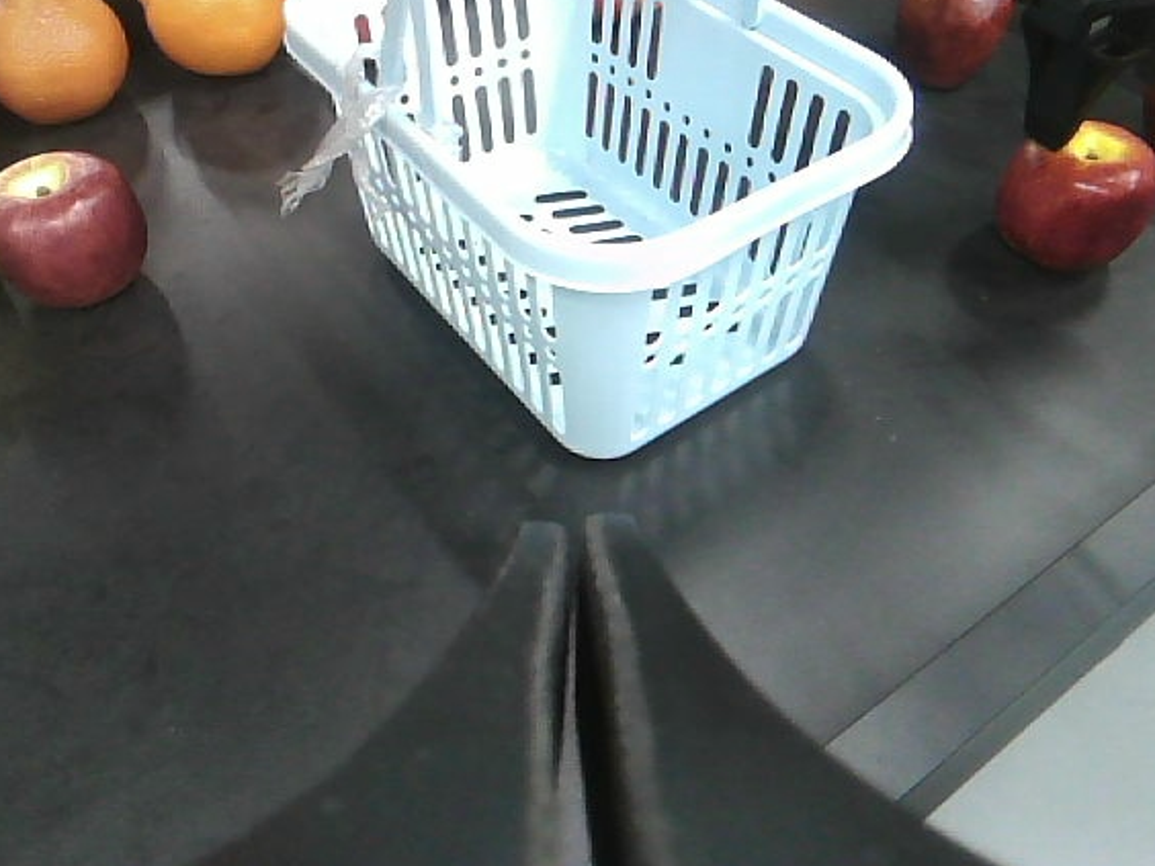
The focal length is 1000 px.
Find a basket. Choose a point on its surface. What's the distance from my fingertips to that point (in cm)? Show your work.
Where the fingertips would meet: at (572, 599), depth ≈ 12.0 cm
Basket: at (609, 148), depth ≈ 60.6 cm
Forward = object depth − fingertip depth = 60.6 − 12.0 = 48.6 cm
Right of the fingertips ≈ 2.4 cm
Down from the fingertips ≈ -15.2 cm
Total distance = √(forward² + right² + down²) = √(48.6² + 2.4² + (-15.2)²) = 51.0 cm
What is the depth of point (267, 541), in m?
0.45
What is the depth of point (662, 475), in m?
0.47
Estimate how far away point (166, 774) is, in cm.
37.5
